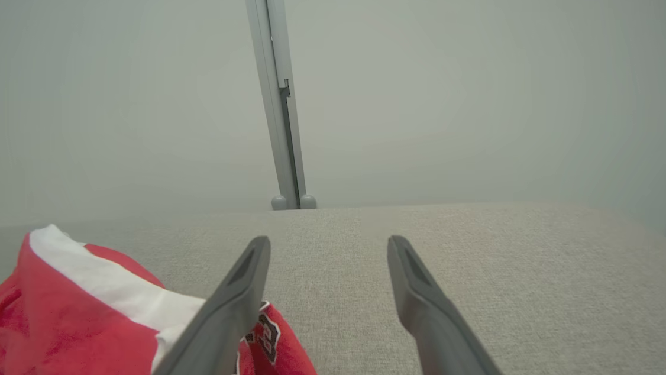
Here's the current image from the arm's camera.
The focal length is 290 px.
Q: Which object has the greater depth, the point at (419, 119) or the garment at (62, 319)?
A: the point at (419, 119)
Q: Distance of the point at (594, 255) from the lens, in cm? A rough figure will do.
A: approx. 27 cm
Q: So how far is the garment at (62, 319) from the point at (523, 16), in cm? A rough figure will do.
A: approx. 75 cm
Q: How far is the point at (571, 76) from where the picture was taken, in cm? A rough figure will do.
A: approx. 60 cm
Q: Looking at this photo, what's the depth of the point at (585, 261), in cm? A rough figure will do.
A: approx. 26 cm
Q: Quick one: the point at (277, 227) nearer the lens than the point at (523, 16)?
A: yep
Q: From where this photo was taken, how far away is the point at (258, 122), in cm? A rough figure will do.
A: approx. 66 cm
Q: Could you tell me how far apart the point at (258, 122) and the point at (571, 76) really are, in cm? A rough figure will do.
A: approx. 65 cm
